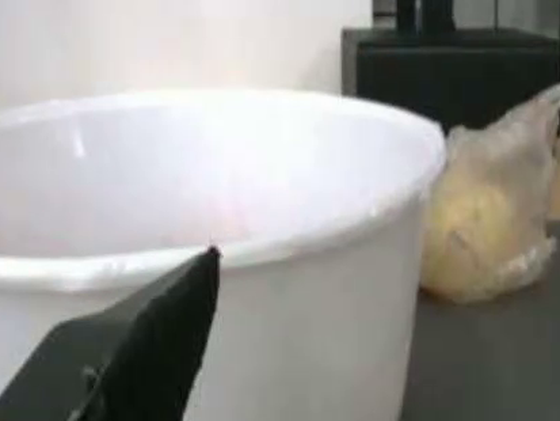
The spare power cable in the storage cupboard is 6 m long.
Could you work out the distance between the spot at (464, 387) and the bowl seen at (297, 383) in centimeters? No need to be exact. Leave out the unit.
12

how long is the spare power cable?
The spare power cable is 6 m long.

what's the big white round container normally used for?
It's normally used for holding or carrying things.

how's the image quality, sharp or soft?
Soft and a bit blurry.

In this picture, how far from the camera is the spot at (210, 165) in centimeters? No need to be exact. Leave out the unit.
38

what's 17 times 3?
It's 51.

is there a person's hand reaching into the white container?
No, no hand visible.

